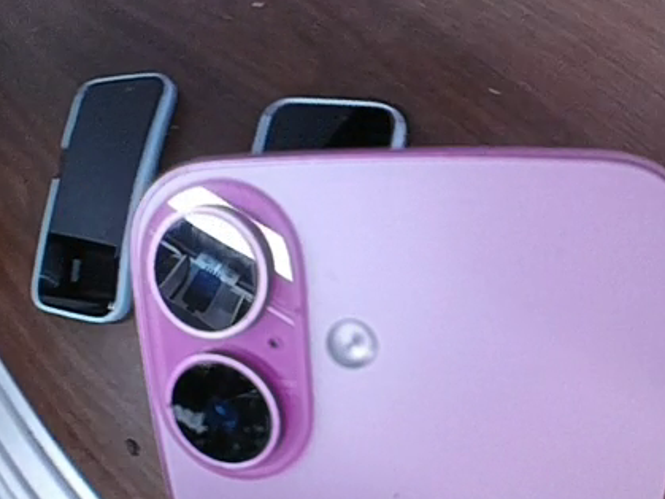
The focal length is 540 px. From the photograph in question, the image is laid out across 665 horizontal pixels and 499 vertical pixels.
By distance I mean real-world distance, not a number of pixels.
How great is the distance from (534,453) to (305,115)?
24.2 centimetres

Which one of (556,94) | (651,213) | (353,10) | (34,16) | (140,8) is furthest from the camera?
(34,16)

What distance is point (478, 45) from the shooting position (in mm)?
274

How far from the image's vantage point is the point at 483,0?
280 mm

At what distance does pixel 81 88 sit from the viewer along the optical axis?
327 mm

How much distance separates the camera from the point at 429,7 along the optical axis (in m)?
0.287

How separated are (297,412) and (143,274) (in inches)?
1.01

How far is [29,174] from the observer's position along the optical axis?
0.342 meters

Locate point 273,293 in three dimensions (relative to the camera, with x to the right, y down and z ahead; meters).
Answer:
(-0.007, 0.005, 0.062)

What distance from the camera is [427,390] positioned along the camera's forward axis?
5.9cm

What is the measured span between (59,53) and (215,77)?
156mm

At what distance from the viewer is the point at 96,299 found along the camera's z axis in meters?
0.290

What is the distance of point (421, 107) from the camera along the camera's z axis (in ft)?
0.898

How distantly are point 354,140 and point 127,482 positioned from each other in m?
0.224

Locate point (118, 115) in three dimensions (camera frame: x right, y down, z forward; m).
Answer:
(-0.135, -0.084, 0.313)

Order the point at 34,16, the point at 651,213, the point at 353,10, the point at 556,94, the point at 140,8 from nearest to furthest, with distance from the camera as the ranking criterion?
the point at 651,213
the point at 556,94
the point at 353,10
the point at 140,8
the point at 34,16

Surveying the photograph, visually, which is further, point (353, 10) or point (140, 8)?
point (140, 8)

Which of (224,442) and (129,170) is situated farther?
(129,170)

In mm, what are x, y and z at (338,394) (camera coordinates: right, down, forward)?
(1, 17, 62)

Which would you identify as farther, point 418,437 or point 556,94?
point 556,94

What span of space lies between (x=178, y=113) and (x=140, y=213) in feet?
0.886

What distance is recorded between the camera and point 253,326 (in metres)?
0.063

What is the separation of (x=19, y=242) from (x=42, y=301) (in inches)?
2.32
